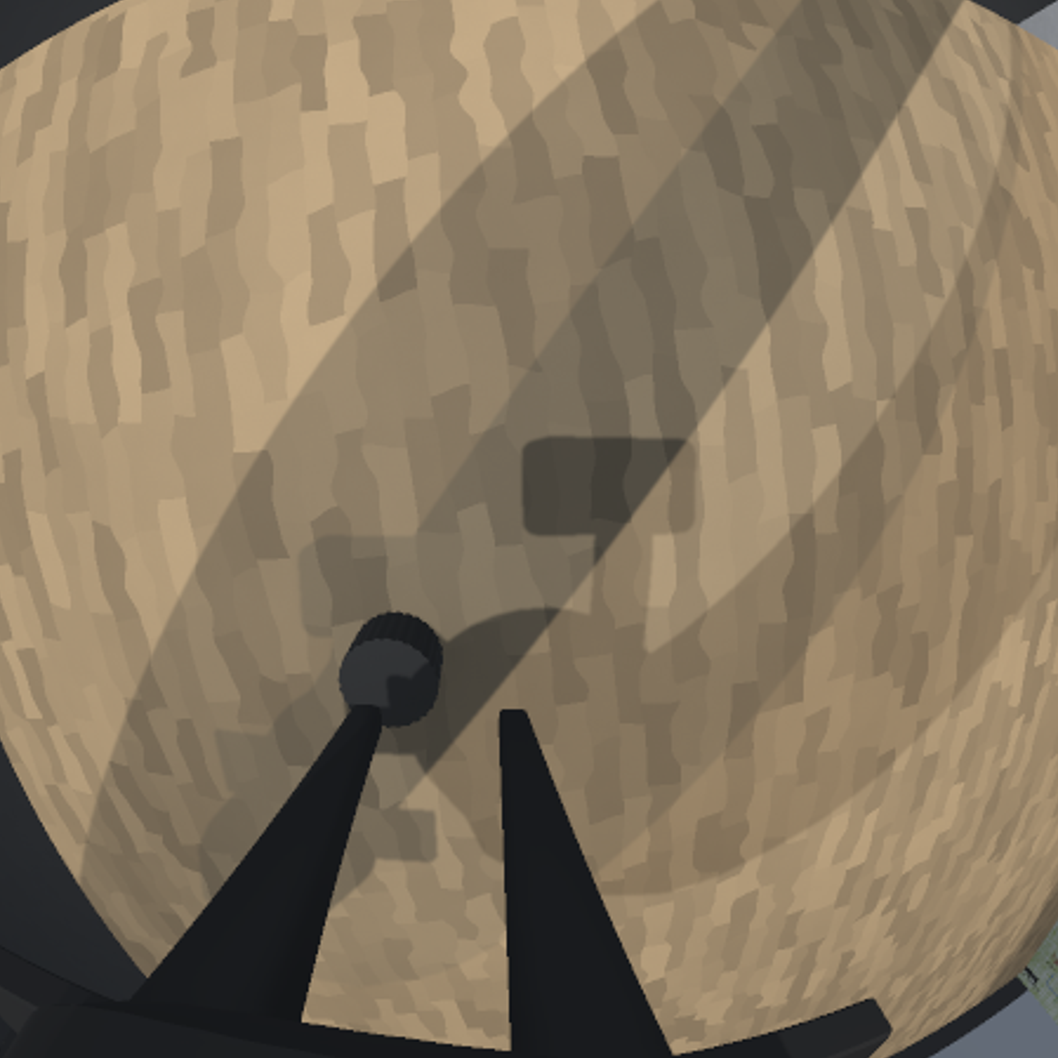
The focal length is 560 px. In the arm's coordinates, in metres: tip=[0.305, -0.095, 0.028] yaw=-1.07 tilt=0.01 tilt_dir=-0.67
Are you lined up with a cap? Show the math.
Cap: at (394, 668)
Where the gripper would land: (449, 645)
Offset right in the image ~ -0.012 m
Offset up in the image ~ 0.002 m
Image right, in the arm's axes = (cos(yaw), sin(yaw)) = (cos(-1.07), sin(-1.07)) = (0.480, -0.877)
Image up, in the arm's axes = (-sin(yaw), cos(yaw)) = (0.877, 0.480)
Move = offset right * image right + offset up * image up = -0.012 * (0.480, -0.877) + 0.002 * (0.877, 0.480) = (-0.004, 0.011) m
Goal = tip + move = (0.305, -0.095) + (-0.004, 0.011) = (0.301, -0.084) m
Length of the move = sqrt((-0.004)**2 + 0.011**2) = 0.012 m
Lined up (within 0.02 m)? 0.012 < 0.02, so yes
